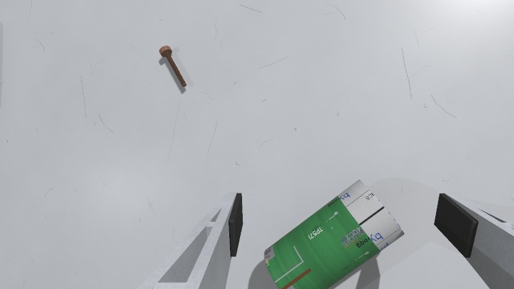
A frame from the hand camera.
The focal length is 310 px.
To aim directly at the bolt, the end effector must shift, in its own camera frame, up.
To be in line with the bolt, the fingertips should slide 9.3 cm to the left.
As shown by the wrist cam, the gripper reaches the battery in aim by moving down.
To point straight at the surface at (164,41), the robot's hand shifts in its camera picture up.
